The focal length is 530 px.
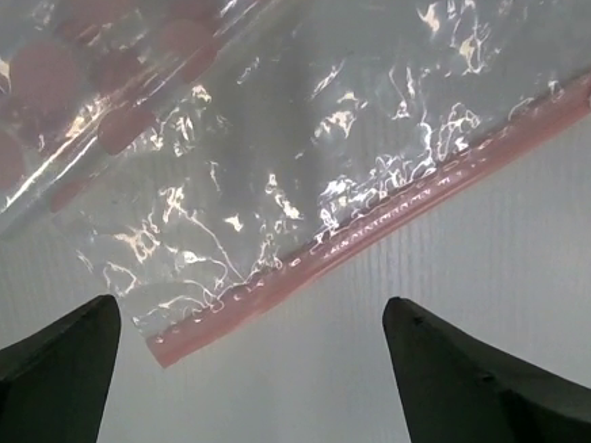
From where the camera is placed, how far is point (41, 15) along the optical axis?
226mm

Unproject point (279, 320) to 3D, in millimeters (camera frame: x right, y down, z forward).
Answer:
(-8, 51, 269)

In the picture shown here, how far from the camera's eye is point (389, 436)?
0.289m

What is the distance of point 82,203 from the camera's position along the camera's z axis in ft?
0.816

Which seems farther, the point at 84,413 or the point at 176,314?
the point at 176,314

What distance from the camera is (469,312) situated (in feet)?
0.888

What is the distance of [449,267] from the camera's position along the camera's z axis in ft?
0.865

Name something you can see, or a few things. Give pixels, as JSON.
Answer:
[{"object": "clear zip-top bag", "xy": [274, 86]}]

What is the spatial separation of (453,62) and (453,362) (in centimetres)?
17.2

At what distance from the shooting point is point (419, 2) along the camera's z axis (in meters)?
0.231

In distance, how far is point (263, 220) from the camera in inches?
10.00

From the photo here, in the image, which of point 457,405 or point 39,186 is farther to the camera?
point 39,186

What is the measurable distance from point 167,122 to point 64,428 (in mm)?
164

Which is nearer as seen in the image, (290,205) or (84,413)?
(84,413)

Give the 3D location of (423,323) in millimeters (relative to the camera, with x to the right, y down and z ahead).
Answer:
(29, 23, 122)

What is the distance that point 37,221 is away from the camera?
9.86 inches

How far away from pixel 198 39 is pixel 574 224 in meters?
0.196

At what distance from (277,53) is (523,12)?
107 millimetres
